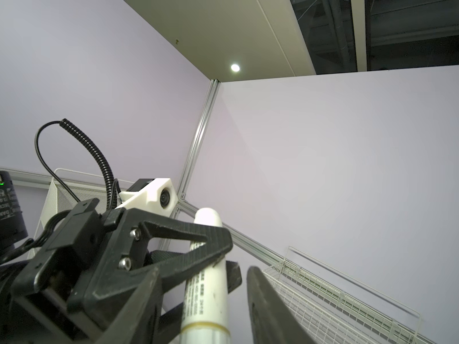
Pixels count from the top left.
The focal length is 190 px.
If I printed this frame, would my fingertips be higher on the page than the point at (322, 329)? yes
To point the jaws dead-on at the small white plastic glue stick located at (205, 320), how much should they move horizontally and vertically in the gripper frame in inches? 0.0 to the right, then 0.4 down
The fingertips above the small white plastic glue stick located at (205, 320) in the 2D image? yes
